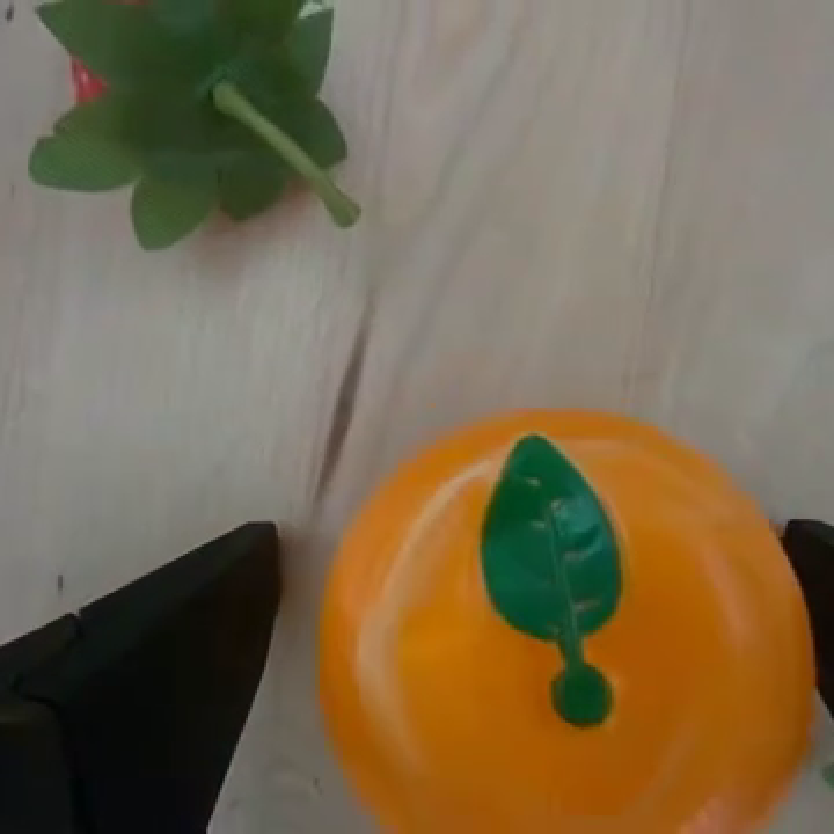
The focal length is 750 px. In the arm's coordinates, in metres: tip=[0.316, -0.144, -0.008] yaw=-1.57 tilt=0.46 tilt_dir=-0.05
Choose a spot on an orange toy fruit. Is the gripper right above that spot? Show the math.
Orange toy fruit: pixel (564, 626)
Going straight down, the gripper lands at: (511, 555)
Error right in the image ≈ 0.002 m
Error up in the image ≈ -0.005 m
Image right, in the arm's axes = (cos(yaw), sin(yaw)) = (cos(-1.57), sin(-1.57)) = (0.001, -1.000)
Image up, in the arm's axes = (-sin(yaw), cos(yaw)) = (1.000, 0.001)
Move = error right × image right + error up × image up = 0.002 × (0.001, -1.000) + (-0.005) × (1.000, 0.001) = (-0.005, -0.002) m
New position = tip + move = (0.316, -0.144) + (-0.005, -0.002) = (0.311, -0.146) m
Length of the move = √((-0.005)² + (-0.002)²) = 0.005 m
Lined up (within 0.02 m)? 0.005 < 0.02, so yes
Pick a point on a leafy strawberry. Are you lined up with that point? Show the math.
Leafy strawberry: pixel (195, 105)
Going straight down, the gripper lands at: (511, 555)
Error right in the image ≈ -0.038 m
Error up in the image ≈ 0.053 m
Image right, in the arm's axes = (cos(yaw), sin(yaw)) = (cos(-1.57), sin(-1.57)) = (0.001, -1.000)
Image up, in the arm's axes = (-sin(yaw), cos(yaw)) = (1.000, 0.001)
Move = error right × image right + error up × image up = -0.038 × (0.001, -1.000) + 0.053 × (1.000, 0.001) = (0.053, 0.038) m
New position = tip + move = (0.316, -0.144) + (0.053, 0.038) = (0.369, -0.106) m
Length of the move = √(0.053² + 0.038²) = 0.065 m
Lined up (within 0.02 m)? 0.065 ≥ 0.02, so no
